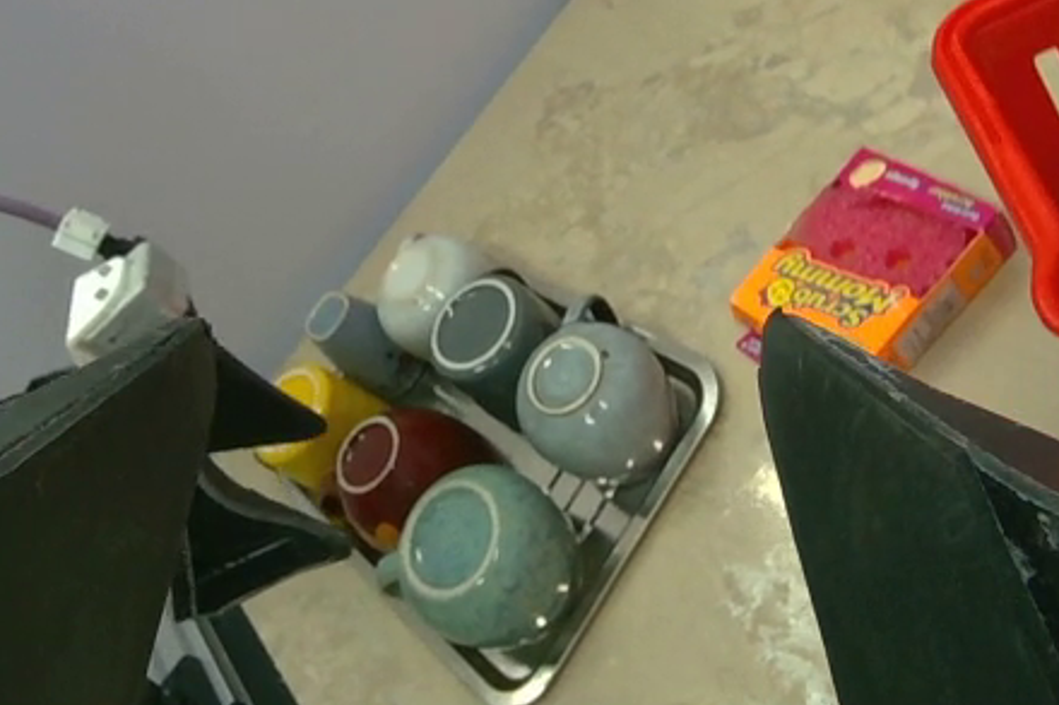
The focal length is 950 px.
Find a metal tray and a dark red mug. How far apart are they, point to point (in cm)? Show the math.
Metal tray: at (610, 516), depth ≈ 61.6 cm
Dark red mug: at (395, 453), depth ≈ 64.2 cm
Difference in the image plane ≈ 14.6 cm
Depth difference = 64.2 - 61.6 = 2.6 cm
Distance = √(difference in the image plane² + depth difference²) = √(14.6² + 2.6²) = 14.8 cm
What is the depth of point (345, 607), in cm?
70.4
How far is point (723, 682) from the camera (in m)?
0.52
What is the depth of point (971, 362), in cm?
53.7
